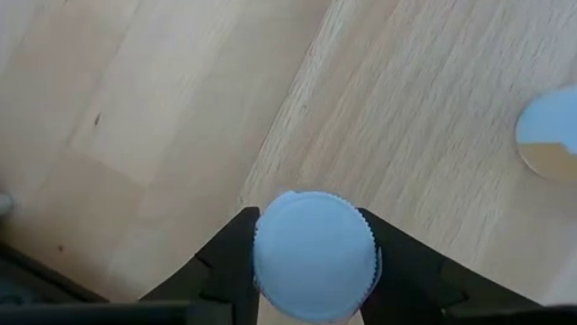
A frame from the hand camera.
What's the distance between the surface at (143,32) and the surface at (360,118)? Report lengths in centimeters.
12.1 centimeters.
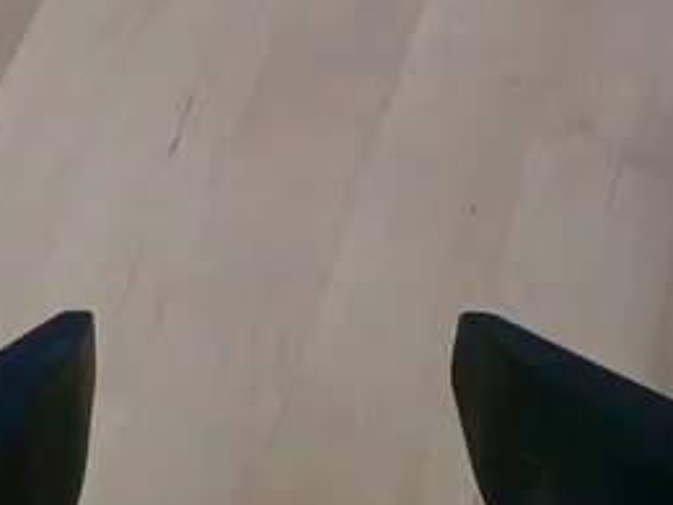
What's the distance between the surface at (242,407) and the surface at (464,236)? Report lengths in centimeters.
8.8 centimeters.
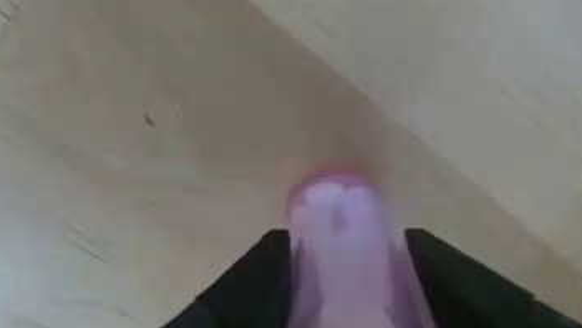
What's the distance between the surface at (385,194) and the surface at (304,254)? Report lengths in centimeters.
3.2 centimeters.
